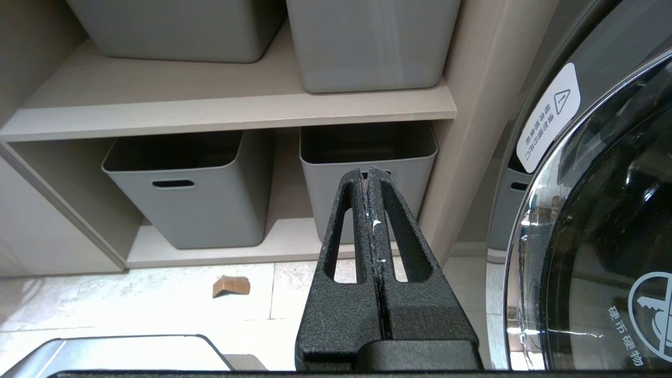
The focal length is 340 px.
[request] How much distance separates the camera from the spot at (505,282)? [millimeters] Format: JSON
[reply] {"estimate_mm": 364}
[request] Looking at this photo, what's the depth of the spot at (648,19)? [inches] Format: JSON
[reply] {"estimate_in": 7.8}
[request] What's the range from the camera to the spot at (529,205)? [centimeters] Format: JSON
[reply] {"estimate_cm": 30.5}
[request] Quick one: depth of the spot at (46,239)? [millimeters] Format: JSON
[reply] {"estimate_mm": 709}
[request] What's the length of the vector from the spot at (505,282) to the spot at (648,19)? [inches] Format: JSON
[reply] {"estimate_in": 10.2}
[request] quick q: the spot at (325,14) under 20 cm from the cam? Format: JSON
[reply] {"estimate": false}
